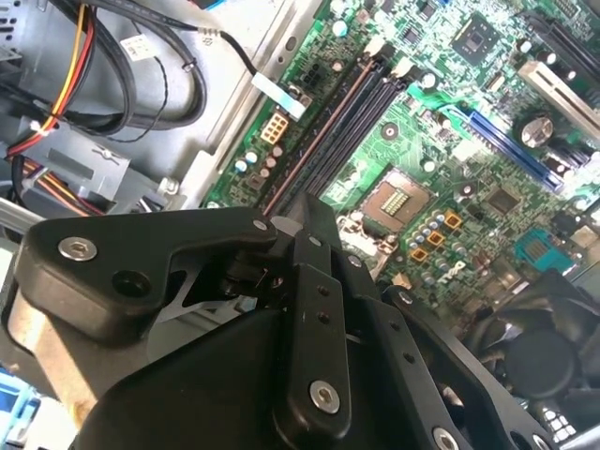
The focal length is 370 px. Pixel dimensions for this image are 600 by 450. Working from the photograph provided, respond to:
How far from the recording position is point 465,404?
9.1 centimetres

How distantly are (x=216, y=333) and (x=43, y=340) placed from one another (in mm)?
31

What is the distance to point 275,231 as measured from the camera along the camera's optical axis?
0.115 metres

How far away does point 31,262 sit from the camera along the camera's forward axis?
6.4 centimetres

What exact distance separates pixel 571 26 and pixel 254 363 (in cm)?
26.8

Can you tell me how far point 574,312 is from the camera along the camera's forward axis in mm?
221

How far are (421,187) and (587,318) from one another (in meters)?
0.126

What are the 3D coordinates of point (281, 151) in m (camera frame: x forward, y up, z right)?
(0.245, 0.048, -0.012)

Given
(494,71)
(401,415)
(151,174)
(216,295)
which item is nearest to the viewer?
(401,415)

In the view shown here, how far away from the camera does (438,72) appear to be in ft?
0.763

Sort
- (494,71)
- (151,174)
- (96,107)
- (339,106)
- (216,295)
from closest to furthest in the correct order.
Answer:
(216,295)
(339,106)
(494,71)
(96,107)
(151,174)

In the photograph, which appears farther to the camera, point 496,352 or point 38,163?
point 496,352

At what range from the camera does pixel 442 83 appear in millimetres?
236

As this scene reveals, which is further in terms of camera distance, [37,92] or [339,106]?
[37,92]

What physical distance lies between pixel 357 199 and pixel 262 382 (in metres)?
0.219

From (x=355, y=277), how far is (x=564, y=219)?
0.244 metres

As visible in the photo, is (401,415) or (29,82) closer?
(401,415)

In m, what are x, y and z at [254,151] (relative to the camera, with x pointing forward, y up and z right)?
(0.255, 0.050, -0.031)

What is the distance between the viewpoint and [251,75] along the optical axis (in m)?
0.246

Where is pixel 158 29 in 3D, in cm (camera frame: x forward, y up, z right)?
(21.6, 11.4, -8.2)

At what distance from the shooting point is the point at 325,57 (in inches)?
8.96

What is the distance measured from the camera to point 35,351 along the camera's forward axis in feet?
0.224

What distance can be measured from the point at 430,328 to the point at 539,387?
165 millimetres
